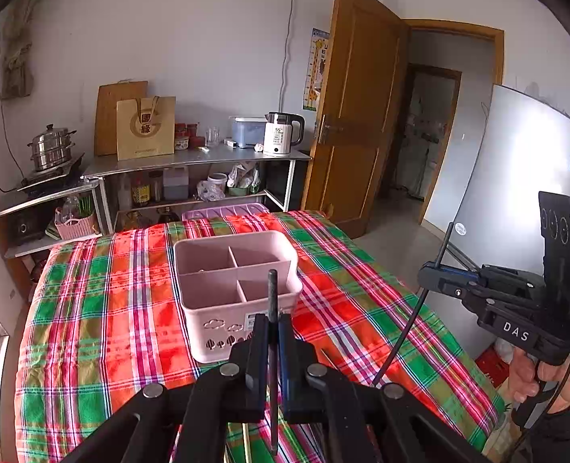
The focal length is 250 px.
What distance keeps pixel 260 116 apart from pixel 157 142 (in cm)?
74.7

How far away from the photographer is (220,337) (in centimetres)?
28.3

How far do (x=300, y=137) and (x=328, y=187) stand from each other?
17.42 inches

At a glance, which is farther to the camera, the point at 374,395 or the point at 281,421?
the point at 281,421

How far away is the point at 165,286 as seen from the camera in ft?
1.317

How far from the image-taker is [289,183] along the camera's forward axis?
1.412 metres

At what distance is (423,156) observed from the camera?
11.384ft

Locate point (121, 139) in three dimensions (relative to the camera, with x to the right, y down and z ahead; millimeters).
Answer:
(-807, -487, 981)

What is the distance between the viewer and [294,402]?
0.215 ft

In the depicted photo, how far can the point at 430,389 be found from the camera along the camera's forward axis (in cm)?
28.1

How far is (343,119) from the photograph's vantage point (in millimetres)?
1389

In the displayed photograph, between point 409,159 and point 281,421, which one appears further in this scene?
point 409,159

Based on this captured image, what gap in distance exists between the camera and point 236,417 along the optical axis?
6.1cm

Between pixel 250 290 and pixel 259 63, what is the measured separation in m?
1.604

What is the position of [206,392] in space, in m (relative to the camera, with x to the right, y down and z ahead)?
(-0.024, 0.049, 0.061)

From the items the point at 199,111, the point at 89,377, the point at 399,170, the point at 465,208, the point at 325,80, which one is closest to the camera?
the point at 89,377

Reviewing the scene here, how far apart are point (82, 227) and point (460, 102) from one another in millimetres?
3454

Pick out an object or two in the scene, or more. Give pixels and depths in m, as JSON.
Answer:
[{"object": "dark chopstick", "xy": [273, 293], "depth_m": 0.121}, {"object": "plaid tablecloth", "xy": [116, 318], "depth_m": 0.317}, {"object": "pink caddy", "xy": [233, 290], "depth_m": 0.307}]
